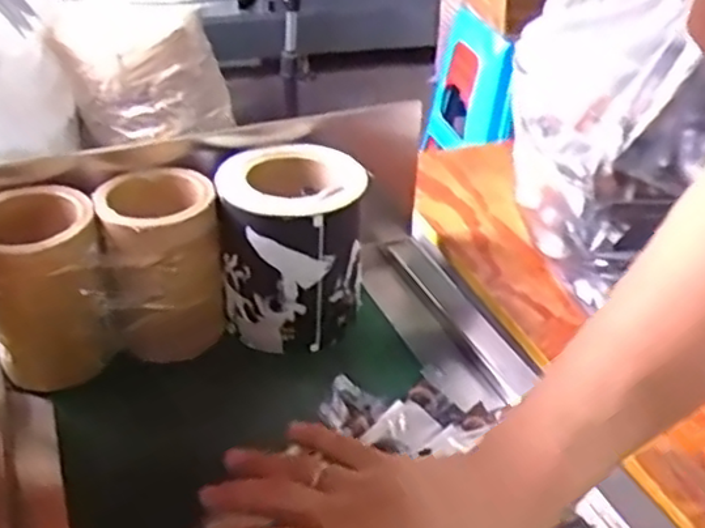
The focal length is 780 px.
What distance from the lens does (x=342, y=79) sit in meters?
2.871

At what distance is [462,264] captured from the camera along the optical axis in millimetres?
763

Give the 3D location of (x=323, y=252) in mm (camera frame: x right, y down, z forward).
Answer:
(-23, -9, 619)

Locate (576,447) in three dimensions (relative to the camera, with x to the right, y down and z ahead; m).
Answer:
(0.096, 0.079, 0.341)

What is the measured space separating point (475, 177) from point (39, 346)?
1.978ft

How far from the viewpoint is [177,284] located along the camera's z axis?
2.003 ft

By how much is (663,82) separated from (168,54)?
1427 mm

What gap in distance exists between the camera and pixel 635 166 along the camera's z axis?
56.4 centimetres

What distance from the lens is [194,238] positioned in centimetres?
59.8

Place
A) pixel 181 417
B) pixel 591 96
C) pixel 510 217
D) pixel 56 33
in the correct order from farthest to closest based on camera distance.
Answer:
pixel 56 33 → pixel 510 217 → pixel 181 417 → pixel 591 96

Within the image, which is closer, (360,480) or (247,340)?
(360,480)

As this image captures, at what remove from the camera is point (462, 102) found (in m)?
2.126

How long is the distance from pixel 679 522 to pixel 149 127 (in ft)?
5.220

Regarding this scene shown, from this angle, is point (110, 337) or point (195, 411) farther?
point (195, 411)

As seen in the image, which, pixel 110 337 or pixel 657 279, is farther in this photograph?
pixel 110 337

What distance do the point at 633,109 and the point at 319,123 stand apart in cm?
27.9

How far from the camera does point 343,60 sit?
284.1 cm

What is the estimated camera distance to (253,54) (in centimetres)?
282.2

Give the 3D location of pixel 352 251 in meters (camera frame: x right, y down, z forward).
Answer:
(0.000, -0.010, 0.652)

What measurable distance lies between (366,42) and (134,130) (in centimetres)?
123.9

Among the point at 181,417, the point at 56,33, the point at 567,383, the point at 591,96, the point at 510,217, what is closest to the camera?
the point at 567,383

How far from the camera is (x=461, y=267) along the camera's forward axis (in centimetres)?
76.2

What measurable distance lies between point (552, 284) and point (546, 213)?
3.46 inches
